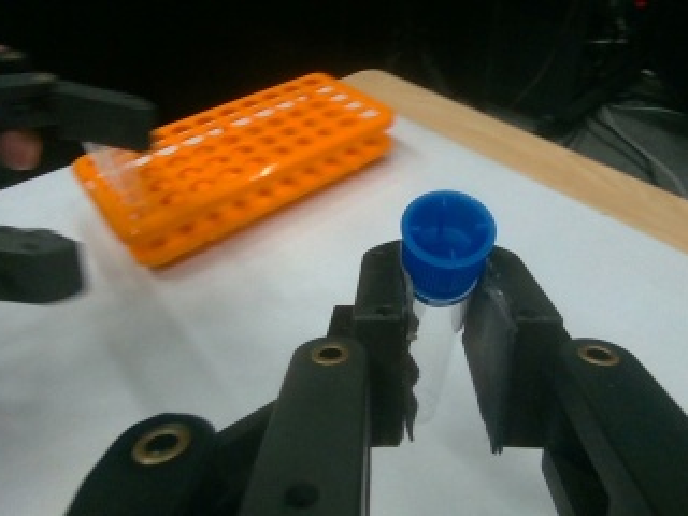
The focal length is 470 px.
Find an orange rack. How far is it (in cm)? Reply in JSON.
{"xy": [250, 155], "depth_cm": 36.5}
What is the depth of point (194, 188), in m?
0.341
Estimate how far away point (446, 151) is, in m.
0.449
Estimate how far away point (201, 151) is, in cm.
37.7
